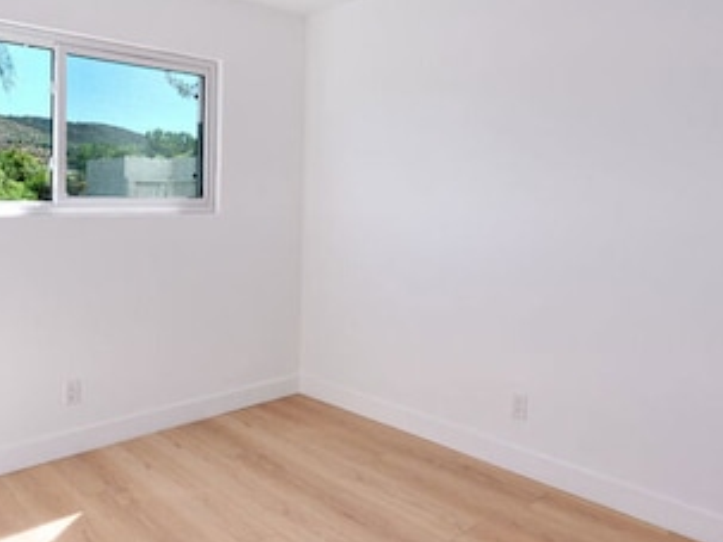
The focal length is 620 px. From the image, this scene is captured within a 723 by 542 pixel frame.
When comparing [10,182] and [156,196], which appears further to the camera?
[156,196]

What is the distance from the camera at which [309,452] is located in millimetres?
3314

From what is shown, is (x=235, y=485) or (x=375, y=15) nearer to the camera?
(x=235, y=485)

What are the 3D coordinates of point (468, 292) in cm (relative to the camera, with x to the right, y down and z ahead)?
(52, 8, 337)

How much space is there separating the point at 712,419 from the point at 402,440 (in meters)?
1.45

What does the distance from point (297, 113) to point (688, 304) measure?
7.88ft

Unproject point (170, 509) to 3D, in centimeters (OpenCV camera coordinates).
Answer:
(-82, 98, 264)

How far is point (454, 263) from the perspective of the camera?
11.2 feet

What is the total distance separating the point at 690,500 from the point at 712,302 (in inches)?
31.1

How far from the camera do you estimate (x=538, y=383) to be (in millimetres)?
3176

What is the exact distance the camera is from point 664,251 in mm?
2770

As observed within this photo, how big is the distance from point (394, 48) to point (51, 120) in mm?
1943

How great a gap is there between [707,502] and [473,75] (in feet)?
6.82

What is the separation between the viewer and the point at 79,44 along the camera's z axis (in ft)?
9.50

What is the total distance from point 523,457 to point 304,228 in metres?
1.84

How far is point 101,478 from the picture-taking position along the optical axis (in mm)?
2846

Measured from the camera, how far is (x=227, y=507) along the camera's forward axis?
271 centimetres

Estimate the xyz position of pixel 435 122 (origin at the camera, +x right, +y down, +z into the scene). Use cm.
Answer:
(38, -83, 340)

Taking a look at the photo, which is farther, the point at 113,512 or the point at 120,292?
the point at 120,292

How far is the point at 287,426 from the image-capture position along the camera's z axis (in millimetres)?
3648

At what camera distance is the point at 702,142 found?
2627 mm
